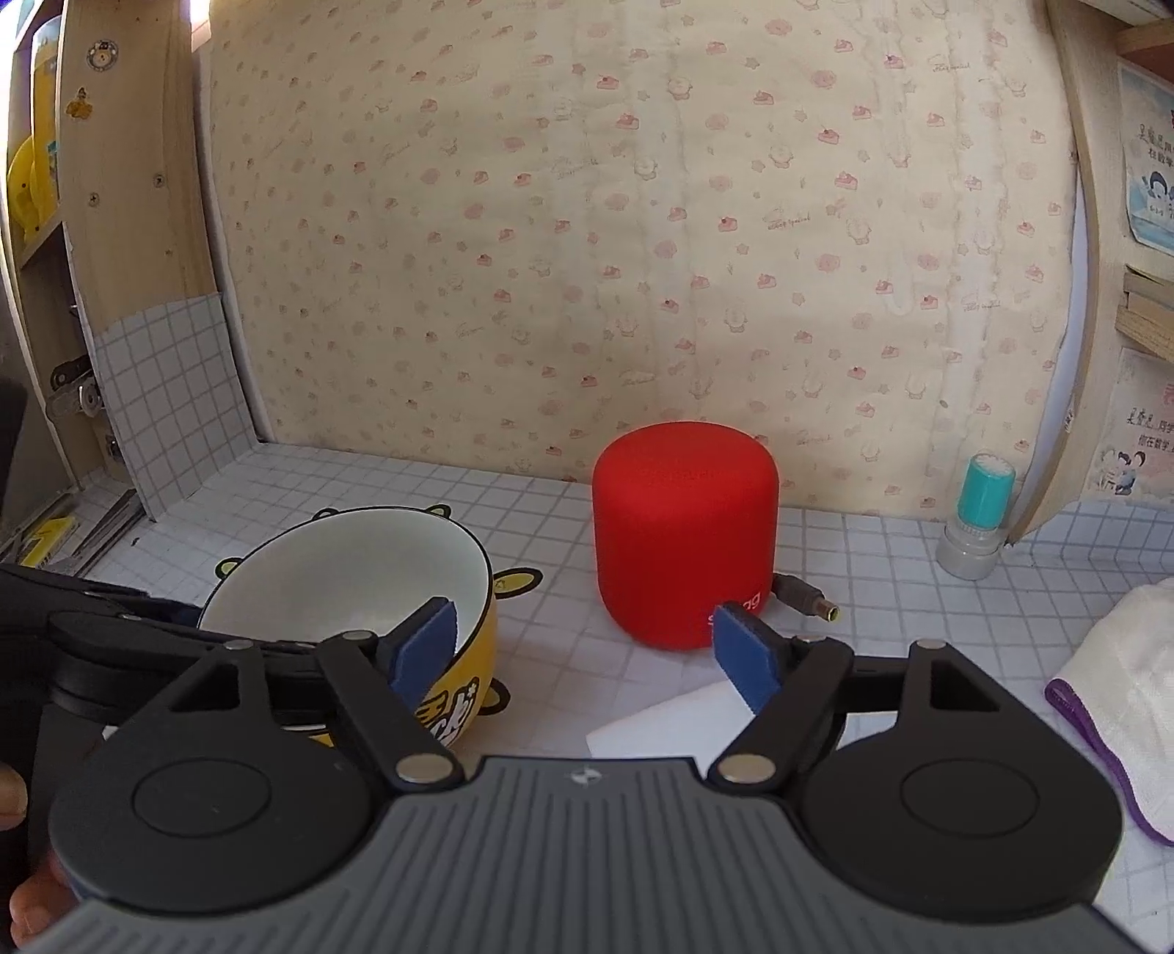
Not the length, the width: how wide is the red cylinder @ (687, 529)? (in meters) 0.074 m.
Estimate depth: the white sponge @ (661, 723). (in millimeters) 184 mm.
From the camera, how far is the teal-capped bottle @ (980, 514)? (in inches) 9.1 in.
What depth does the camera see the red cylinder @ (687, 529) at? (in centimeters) 19.3 cm.
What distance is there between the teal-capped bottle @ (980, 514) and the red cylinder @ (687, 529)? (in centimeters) 17.2 cm.
